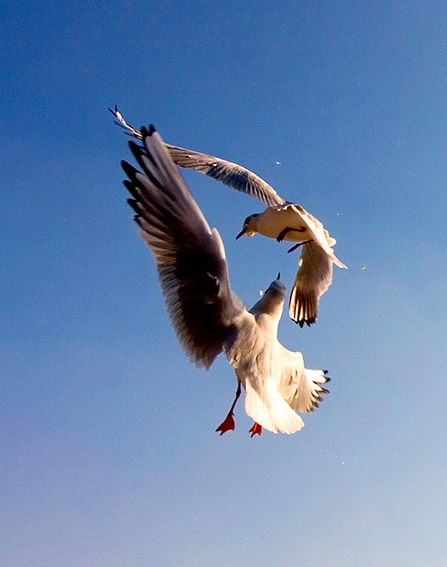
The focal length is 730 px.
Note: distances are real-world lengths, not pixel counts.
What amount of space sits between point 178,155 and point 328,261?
1.36 meters

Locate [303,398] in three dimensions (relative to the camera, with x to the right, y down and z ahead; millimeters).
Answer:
(477, 689, 4363)

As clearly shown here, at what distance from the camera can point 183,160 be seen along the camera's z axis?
16.7 feet

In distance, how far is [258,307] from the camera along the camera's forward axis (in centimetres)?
367

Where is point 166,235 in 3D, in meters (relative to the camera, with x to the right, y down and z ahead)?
(-0.26, -0.22, 3.34)

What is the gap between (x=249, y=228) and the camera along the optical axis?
4781 millimetres

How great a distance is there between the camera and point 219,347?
3500mm

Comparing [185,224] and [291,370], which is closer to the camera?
[185,224]

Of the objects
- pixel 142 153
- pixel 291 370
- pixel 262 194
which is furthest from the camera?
pixel 262 194

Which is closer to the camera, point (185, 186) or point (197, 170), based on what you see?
point (185, 186)

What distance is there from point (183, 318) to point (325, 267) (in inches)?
57.8

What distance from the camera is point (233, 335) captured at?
344cm

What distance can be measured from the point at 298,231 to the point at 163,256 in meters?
1.13

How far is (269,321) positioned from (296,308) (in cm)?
105

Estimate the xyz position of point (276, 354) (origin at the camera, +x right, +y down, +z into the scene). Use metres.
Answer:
(0.26, 0.35, 3.61)

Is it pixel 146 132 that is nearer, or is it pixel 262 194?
pixel 146 132

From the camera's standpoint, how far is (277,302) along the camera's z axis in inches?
144

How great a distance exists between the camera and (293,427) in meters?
3.33

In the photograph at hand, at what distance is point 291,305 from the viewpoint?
459cm

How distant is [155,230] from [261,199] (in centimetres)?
151

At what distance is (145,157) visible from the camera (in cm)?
315

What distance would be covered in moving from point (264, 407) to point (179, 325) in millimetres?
565

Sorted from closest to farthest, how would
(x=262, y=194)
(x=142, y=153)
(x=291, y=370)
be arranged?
(x=142, y=153), (x=291, y=370), (x=262, y=194)
